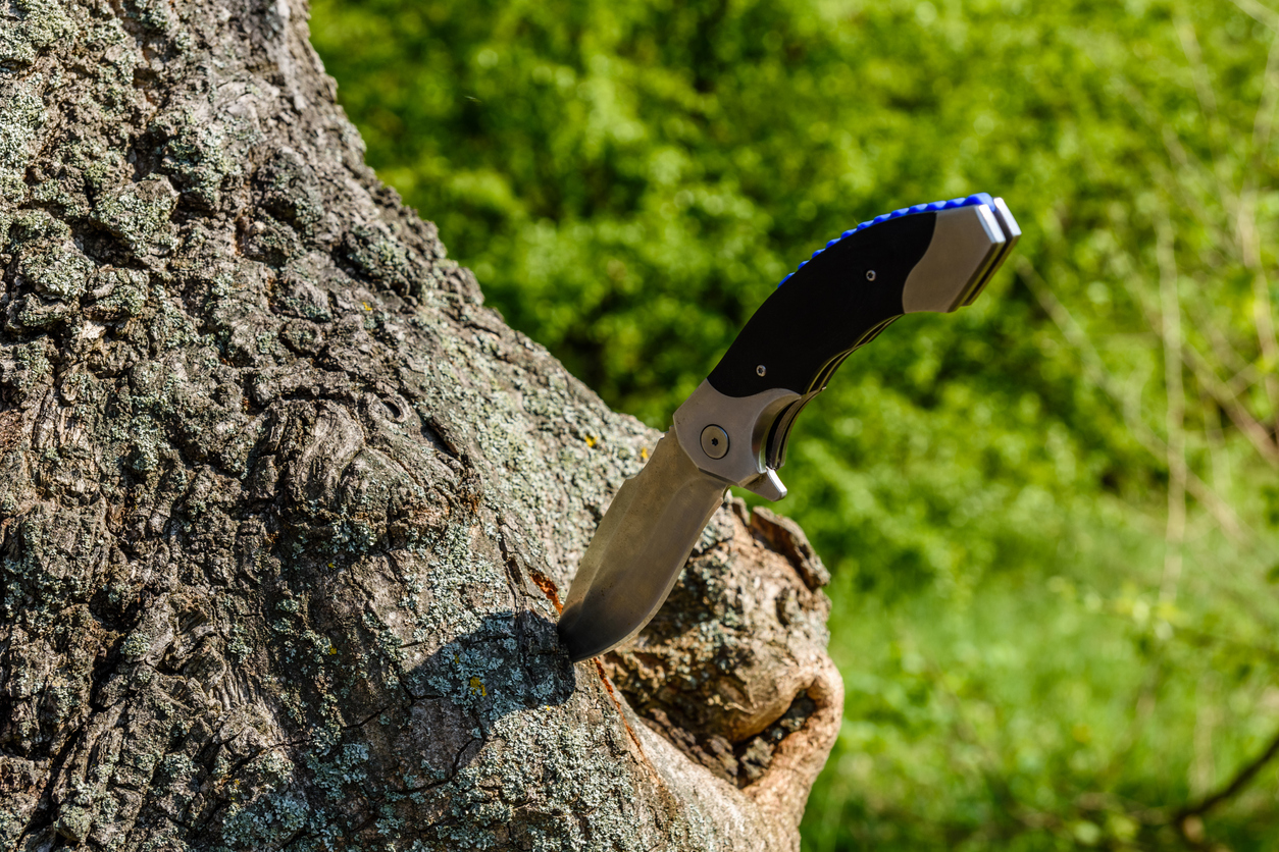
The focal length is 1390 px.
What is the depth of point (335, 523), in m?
0.449
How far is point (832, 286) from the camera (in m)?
0.417
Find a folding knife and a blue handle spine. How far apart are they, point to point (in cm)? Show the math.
Folding knife: pixel (774, 396), depth ~ 43.3 cm
Blue handle spine: pixel (903, 211), depth ~ 39.8 cm
Offset in the image plane ~ 6.2 cm
Depth offset = 43.3 - 39.8 = 3.5 cm
Straight-line distance = sqrt(offset in the image plane**2 + depth offset**2) = sqrt(6.2**2 + 3.5**2) = 7.1 cm
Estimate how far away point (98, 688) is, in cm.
44.0
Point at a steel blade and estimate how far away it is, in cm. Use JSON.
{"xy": [638, 549], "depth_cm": 46.4}
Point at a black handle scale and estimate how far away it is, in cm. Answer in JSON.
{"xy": [825, 309], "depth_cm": 41.9}
